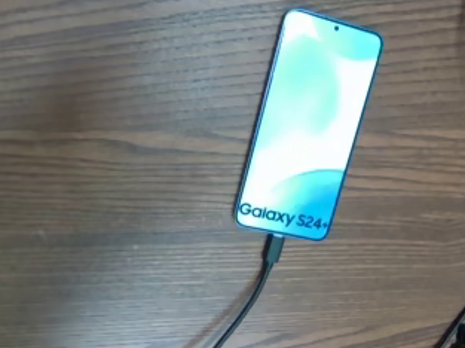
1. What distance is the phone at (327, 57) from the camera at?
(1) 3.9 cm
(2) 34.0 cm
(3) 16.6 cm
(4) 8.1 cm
(2) 34.0 cm
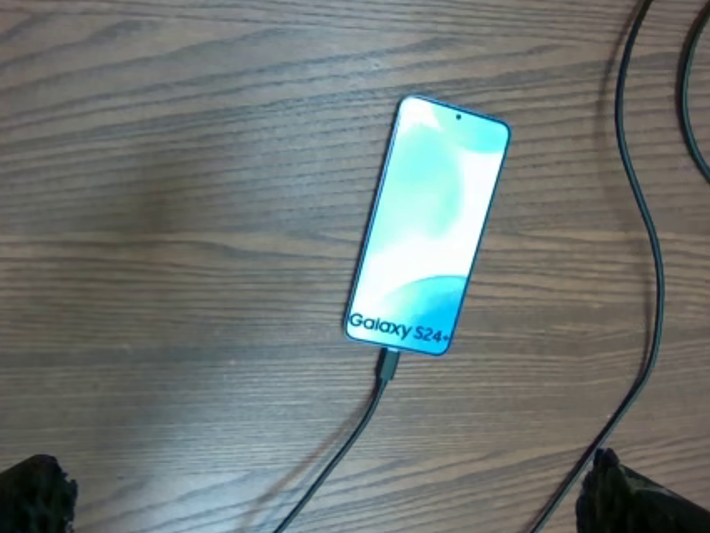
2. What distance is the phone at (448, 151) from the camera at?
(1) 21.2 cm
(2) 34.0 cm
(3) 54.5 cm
(2) 34.0 cm
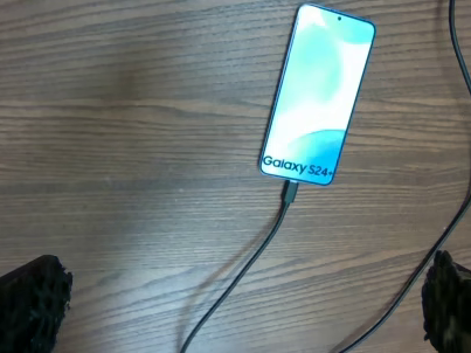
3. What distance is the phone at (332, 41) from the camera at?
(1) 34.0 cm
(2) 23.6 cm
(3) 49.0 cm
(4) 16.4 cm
(1) 34.0 cm
